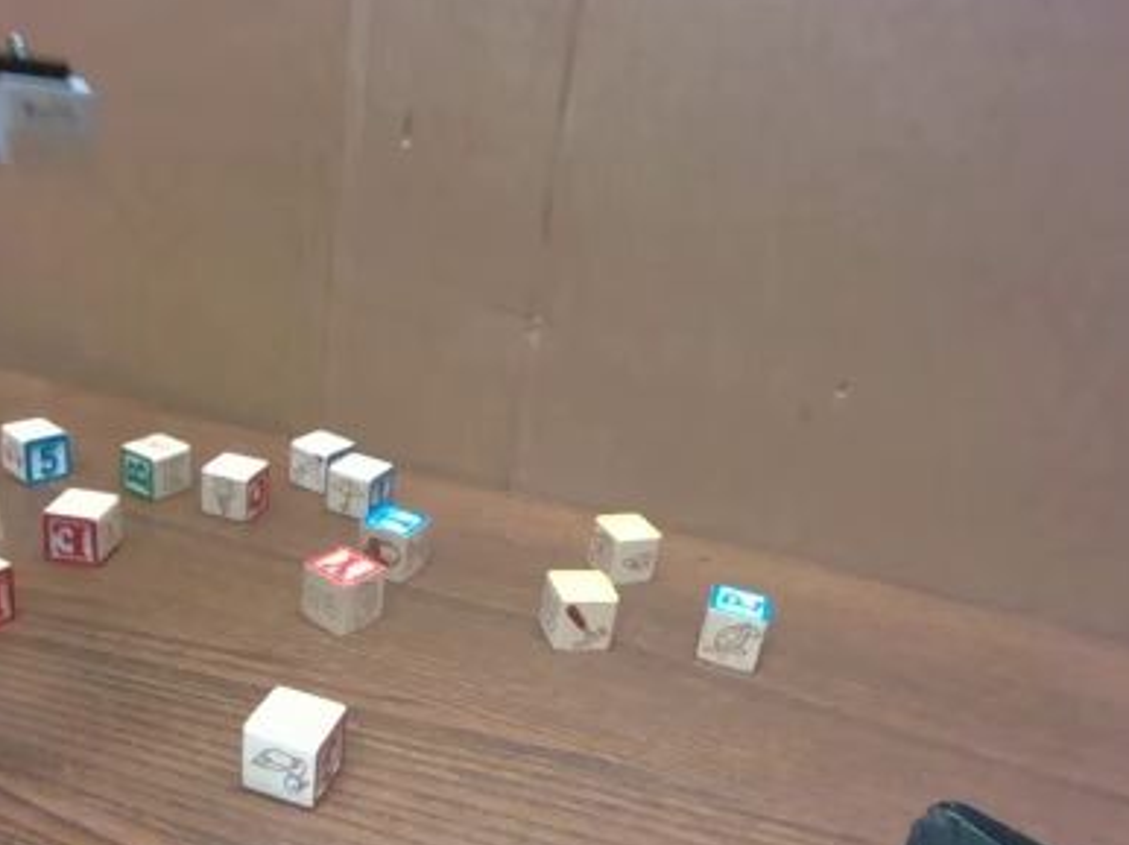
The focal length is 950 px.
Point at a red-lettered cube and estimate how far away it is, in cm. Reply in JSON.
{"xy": [86, 513], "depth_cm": 49.4}
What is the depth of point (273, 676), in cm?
43.4
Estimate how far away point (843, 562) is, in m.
0.600
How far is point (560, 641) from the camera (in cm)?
48.2
